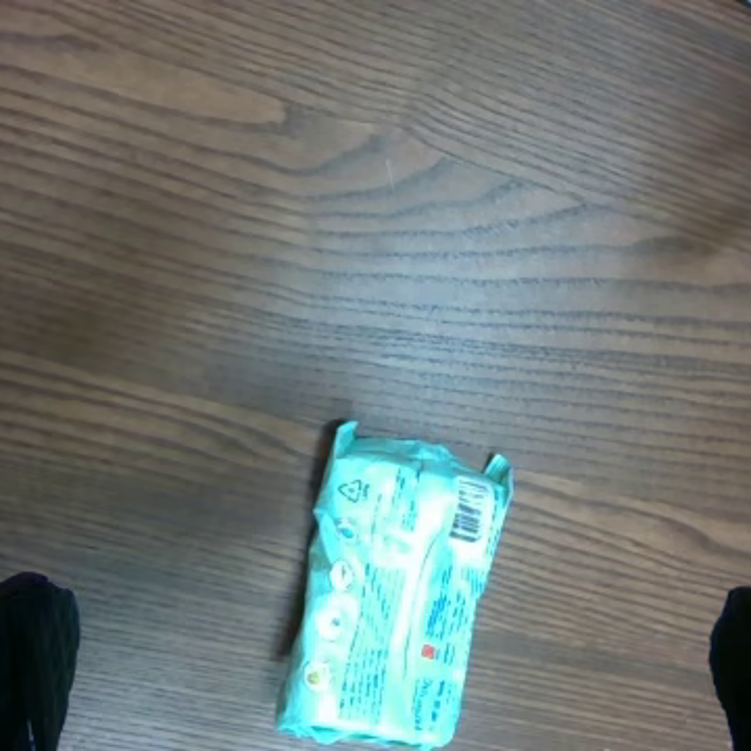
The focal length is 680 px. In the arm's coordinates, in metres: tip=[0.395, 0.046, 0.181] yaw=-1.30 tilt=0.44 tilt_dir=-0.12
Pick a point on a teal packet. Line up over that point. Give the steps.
Teal packet: pixel (412, 510)
Where the gripper would land: (304, 433)
Gap right in the picture ≈ 0.040 m
Gap up in the picture ≈ -0.028 m
Picture right, in the arm's axes = (cos(yaw), sin(yaw)) = (cos(-1.30), sin(-1.30)) = (0.267, -0.964)
Picture up, in the arm's axes = (-sin(yaw), cos(yaw)) = (0.964, 0.267)
Move = gap right × picture right + gap up × picture up = 0.040 × (0.267, -0.964) + (-0.028) × (0.964, 0.267) = (-0.016, -0.046) m
New position = tip + move = (0.395, 0.046) + (-0.016, -0.046) = (0.379, 0.000) m
Length of the move = √((-0.016)² + (-0.046)²) = 0.049 m
Lined up to begin with (within 0.02 m)? 0.049 ≥ 0.02, so no
